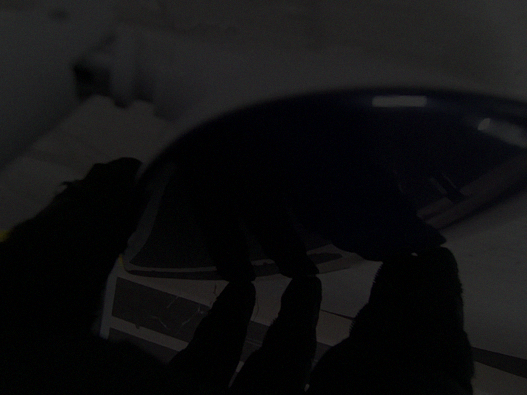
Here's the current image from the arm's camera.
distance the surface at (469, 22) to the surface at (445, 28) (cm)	0.5
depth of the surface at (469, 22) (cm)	7.7
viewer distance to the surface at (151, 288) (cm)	39.4
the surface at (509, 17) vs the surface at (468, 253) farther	surface at (468, 253)
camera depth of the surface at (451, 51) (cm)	8.4
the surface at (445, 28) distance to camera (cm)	7.9
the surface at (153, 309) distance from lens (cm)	38.7
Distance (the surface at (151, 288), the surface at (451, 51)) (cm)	40.4
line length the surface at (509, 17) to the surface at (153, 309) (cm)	41.9
